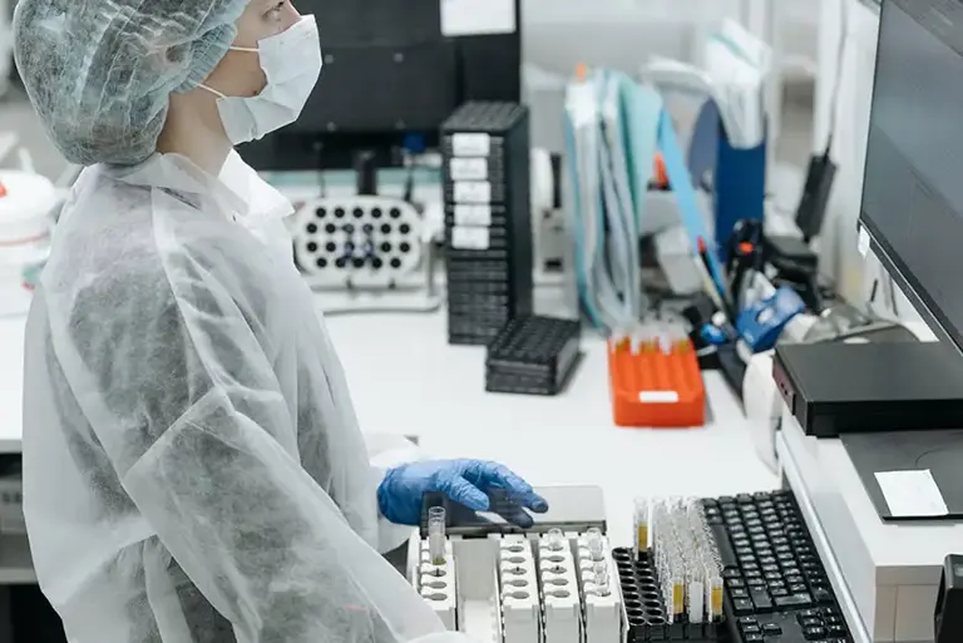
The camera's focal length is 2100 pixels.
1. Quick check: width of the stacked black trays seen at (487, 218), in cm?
9.9 centimetres or so.
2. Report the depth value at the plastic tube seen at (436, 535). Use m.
Depth: 1.856 metres.
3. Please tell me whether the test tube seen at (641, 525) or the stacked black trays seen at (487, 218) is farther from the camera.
It would be the stacked black trays.
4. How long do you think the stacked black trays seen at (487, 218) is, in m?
0.289 metres end to end.
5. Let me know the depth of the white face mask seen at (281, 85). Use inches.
Somewhere near 70.6 inches.
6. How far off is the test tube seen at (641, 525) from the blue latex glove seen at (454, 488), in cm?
Approximately 17.6 centimetres.
